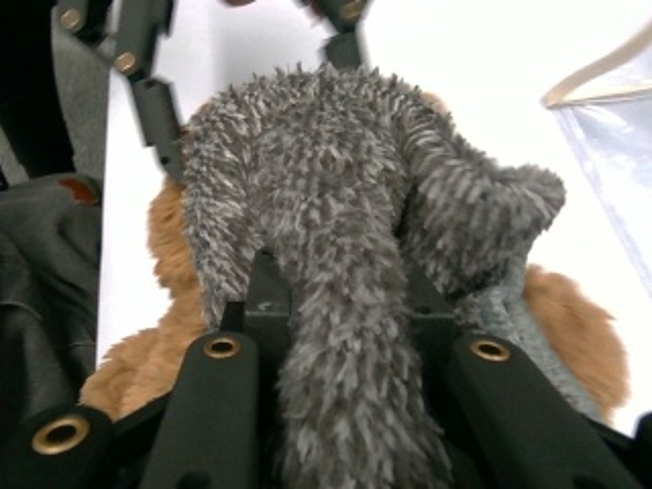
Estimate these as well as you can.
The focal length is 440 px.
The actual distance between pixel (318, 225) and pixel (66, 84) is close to 1.41 m.
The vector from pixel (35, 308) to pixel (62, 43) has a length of 1.33 m.
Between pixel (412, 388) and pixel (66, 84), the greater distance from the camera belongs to pixel (66, 84).
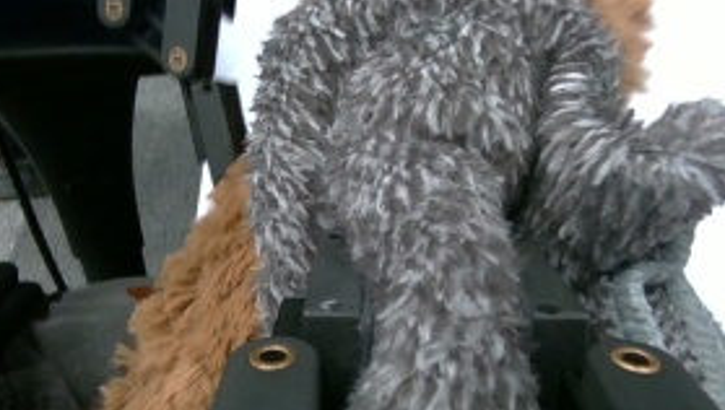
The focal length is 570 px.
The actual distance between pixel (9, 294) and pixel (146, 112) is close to 1.19 m.
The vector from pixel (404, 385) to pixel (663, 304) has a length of 0.05 m.
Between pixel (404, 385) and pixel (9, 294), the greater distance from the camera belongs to pixel (9, 294).
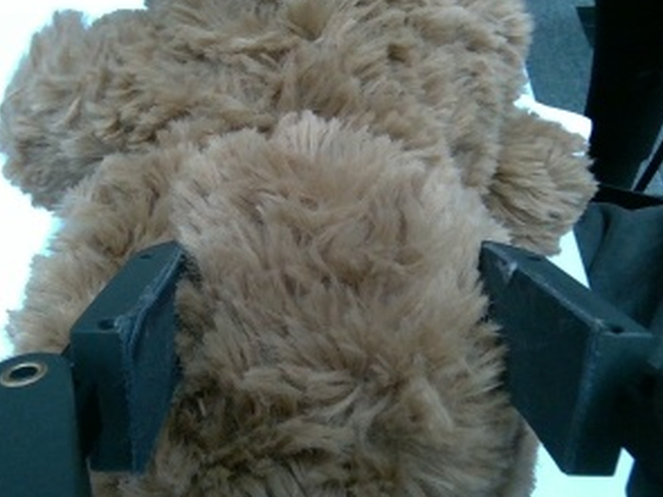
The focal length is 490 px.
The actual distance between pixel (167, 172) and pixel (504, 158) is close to 0.11 m.
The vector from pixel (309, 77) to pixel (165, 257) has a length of 0.06 m.
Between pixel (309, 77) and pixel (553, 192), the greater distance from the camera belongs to pixel (553, 192).
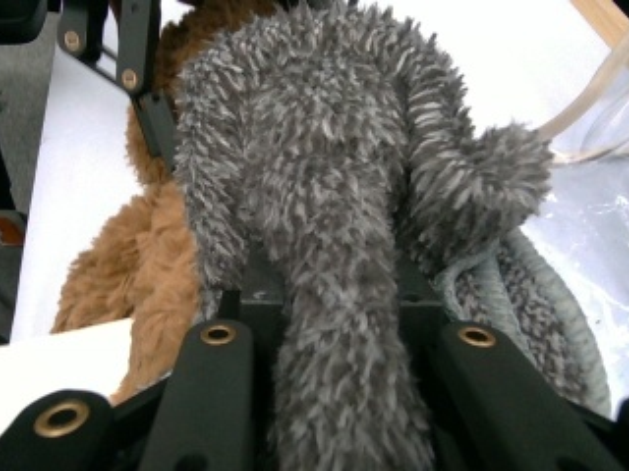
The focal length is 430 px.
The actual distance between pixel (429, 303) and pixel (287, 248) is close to 0.03 m.
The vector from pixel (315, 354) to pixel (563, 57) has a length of 0.46 m.
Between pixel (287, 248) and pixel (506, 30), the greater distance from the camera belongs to pixel (506, 30).
